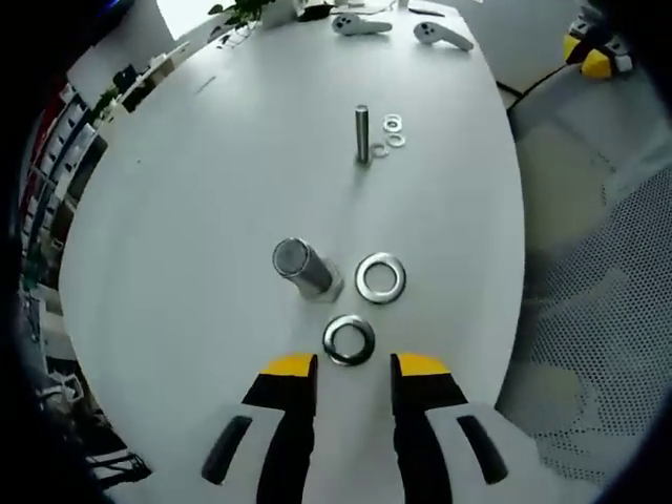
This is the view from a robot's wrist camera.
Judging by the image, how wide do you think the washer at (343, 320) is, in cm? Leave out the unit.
4
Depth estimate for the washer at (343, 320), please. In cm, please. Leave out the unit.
15
